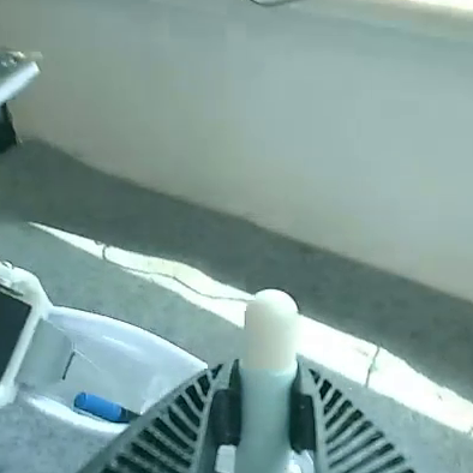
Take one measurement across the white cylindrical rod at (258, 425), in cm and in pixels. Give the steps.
Physical size ≈ 1.1 cm
Opposite edges: (241, 424), (288, 427)
Apparent size = √((288 - 241)² + (427 - 424)²) = 47 px
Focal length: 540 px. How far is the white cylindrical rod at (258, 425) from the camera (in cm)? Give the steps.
Depth = focal length · physical size / apparent size = 540 · 1.1 / 47 = 12.6 cm
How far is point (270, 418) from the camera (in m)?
0.130
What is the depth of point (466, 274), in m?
0.527
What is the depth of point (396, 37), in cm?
42.5
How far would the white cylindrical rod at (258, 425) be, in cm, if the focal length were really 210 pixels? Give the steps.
Depth = focal length · physical size / apparent size = 210 · 1.1 / 47 = 4.9 cm
